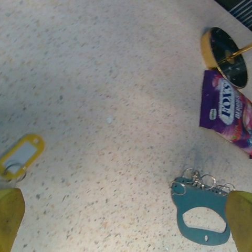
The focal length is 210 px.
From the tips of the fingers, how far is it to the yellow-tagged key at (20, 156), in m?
0.134
